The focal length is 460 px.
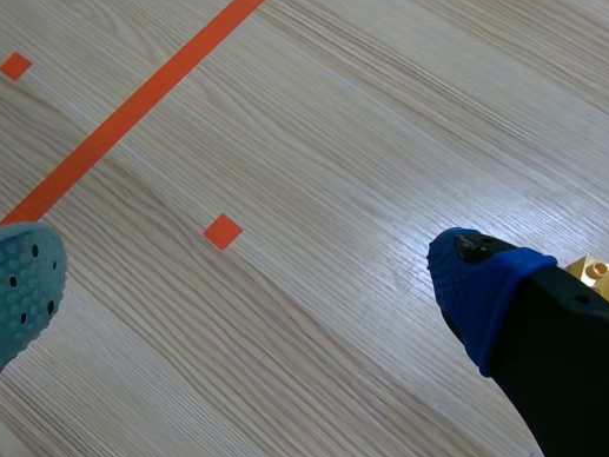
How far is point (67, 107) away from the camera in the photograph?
1.109 feet

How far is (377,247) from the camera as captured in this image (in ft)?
1.016

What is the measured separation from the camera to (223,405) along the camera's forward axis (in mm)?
277

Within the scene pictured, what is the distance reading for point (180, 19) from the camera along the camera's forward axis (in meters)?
0.365

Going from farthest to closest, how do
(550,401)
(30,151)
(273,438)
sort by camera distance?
1. (30,151)
2. (273,438)
3. (550,401)

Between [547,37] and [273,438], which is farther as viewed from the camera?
[547,37]

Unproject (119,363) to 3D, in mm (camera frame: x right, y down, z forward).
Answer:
(-116, 85, 283)

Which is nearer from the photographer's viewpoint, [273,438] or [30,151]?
[273,438]

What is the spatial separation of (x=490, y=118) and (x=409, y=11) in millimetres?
111

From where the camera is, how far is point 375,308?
11.71 inches

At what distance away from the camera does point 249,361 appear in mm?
285

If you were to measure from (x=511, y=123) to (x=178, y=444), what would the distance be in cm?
31.5

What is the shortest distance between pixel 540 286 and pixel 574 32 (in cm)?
37.3

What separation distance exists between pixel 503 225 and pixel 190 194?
21.6 centimetres

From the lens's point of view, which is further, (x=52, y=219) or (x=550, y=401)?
(x=52, y=219)

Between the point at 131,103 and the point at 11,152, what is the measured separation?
0.093 m

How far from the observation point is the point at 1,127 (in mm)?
332

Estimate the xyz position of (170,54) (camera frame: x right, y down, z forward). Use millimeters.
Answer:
(-104, -135, 354)

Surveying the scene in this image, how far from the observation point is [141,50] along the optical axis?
35.5 cm

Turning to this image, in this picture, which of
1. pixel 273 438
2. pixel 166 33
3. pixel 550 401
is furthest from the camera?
pixel 166 33

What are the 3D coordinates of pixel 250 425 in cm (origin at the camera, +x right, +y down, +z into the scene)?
(-3.3, 11.9, 27.4)

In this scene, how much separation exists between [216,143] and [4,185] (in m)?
0.153

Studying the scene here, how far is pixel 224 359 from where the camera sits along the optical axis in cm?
28.5
